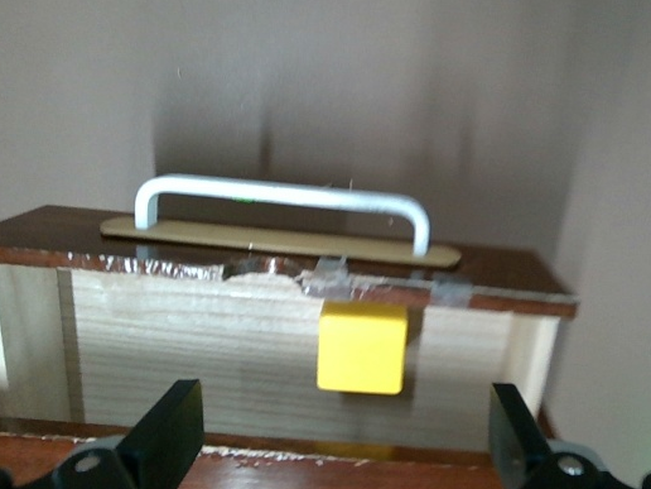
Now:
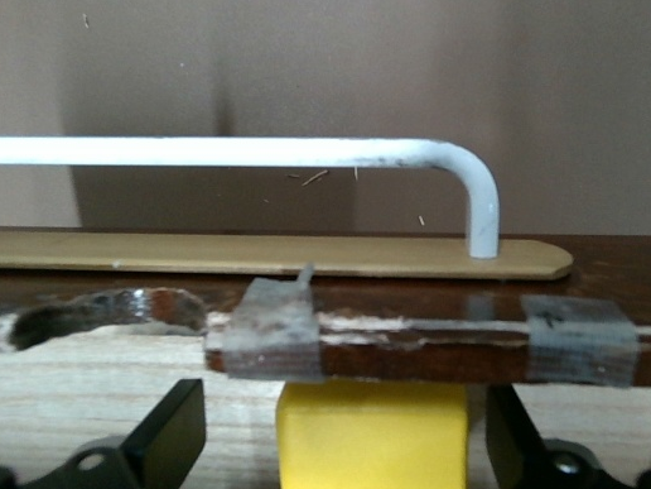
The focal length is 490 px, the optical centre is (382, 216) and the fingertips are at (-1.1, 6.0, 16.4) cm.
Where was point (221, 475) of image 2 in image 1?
[269, 362]
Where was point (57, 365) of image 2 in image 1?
[183, 295]
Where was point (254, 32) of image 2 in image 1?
[291, 90]
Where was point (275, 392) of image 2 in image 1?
[307, 315]
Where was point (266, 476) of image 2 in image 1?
[295, 363]
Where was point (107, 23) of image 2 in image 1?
[193, 75]
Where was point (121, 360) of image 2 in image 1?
[220, 294]
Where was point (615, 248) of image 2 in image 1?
[486, 254]
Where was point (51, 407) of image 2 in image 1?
[176, 318]
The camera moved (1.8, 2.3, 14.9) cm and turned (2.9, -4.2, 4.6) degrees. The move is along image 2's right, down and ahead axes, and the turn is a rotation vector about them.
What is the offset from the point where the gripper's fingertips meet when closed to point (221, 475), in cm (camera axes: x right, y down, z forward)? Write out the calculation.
Same point in image 1: (269, 362)
Lens distortion: small
With the camera's turn undone = (269, 362) rotated by (-2.9, 4.2, -4.6) degrees = (318, 395)
Disparity in x = 318 − 221 = 97 px
Pixels from centre = 318 − 382 = -64 px
Depth = (focal length × move right − pixels from centre × move ahead) ÷ disparity = (490 × 1.8 − (-64) × 14.9) ÷ 97 = (882 − (-953.6)) ÷ 97 = 1835.6 ÷ 97 = 18.9 cm
Right of the camera = (x − centre x) × depth ÷ focal length = (221 − 382) × 18.9 ÷ 490 = -6.2 cm
Down from the camera = (y − centre y) × depth ÷ focal length = (475 − 216) × 18.9 ÷ 490 = 10.0 cm
From the fingertips = (right, down, depth) − fingertips = (-6.2, 10.0, 18.9) − (-1.1, 6.0, 16.4) = (-5.1, 4.0, 2.5) cm
Between the fingers? no
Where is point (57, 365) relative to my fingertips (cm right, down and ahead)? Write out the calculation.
Same point in image 1: (183, 295)
Lens distortion: small
With the camera's turn undone = (183, 295) rotated by (-2.9, 4.2, -4.6) degrees = (230, 332)
Disparity in x = 230 − 57 = 173 px
Pixels from centre = 230 − 382 = -152 px
Depth = (focal length × move right − pixels from centre × move ahead) ÷ disparity = (490 × 1.8 − (-152) × 14.9) ÷ 173 = (882 − (-2264.8)) ÷ 173 = 3146.8 ÷ 173 = 18.2 cm
Right of the camera ≈ -12.3 cm
Down from the camera ≈ 5.6 cm
From the fingertips = (right, down, depth) − fingertips = (-12.3, 5.6, 18.2) − (-1.1, 6.0, 16.4) = (-11.2, -0.4, 1.8) cm
Between the fingers? no
